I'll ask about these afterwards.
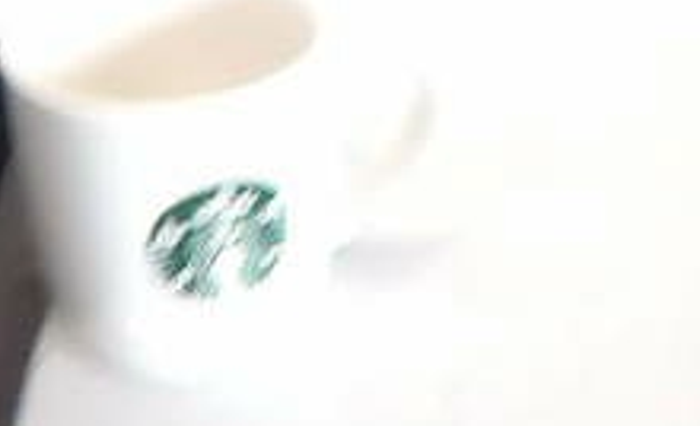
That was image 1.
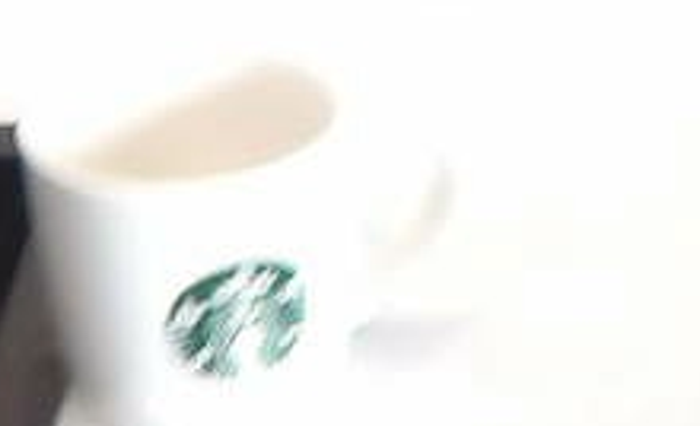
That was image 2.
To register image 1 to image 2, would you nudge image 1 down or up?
Down.
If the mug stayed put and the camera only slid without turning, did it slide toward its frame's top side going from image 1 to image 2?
Yes.
